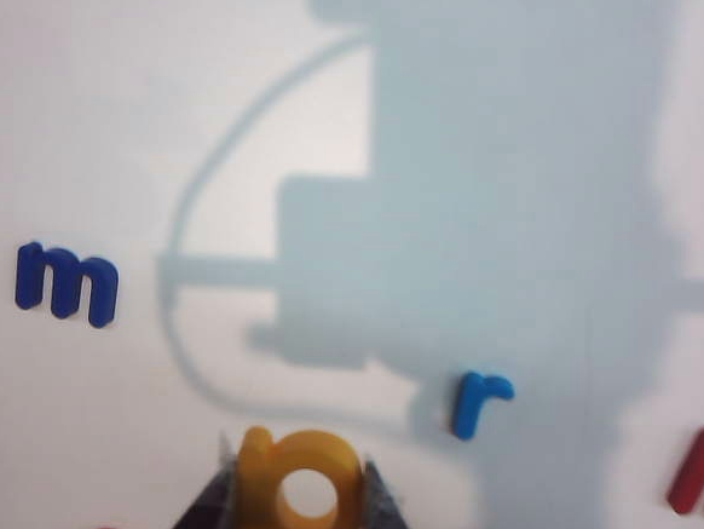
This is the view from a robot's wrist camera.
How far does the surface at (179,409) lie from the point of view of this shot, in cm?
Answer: 20.1 cm
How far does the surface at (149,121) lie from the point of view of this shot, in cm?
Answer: 17.3 cm
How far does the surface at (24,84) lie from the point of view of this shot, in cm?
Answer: 17.4 cm
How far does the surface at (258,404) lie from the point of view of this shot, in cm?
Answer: 19.7 cm
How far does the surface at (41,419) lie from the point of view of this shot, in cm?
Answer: 20.8 cm
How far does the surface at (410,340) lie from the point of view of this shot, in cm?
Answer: 18.4 cm
